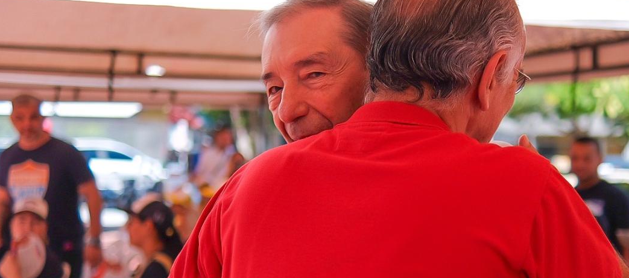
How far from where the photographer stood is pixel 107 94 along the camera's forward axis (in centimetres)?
858

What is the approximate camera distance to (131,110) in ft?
55.0

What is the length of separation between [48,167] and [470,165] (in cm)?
465

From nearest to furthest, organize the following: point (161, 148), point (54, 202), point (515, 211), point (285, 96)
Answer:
point (515, 211)
point (285, 96)
point (54, 202)
point (161, 148)

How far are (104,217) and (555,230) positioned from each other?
53.2 feet

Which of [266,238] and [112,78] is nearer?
[266,238]

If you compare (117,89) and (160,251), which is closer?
(160,251)

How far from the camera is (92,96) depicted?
8.66 m

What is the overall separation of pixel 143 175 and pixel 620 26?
17143 millimetres

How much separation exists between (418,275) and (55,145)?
185 inches

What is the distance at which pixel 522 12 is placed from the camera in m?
2.57

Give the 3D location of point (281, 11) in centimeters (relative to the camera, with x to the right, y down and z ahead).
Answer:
(-5, -21, 126)

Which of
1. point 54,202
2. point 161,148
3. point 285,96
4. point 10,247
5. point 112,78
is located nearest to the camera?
point 285,96

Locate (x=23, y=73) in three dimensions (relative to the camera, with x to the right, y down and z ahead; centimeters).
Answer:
(-214, -48, 580)

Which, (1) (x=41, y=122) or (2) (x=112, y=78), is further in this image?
(2) (x=112, y=78)

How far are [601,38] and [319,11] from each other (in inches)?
166

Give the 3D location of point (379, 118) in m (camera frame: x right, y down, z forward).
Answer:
(0.08, -0.03, 0.97)

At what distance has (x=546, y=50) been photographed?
5.63 metres

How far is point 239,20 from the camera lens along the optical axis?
4.48 m

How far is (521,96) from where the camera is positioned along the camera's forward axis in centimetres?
2604

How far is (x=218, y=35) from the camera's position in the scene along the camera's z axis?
536cm

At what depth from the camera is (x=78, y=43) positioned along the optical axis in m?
5.48

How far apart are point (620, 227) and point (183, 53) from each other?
347 cm
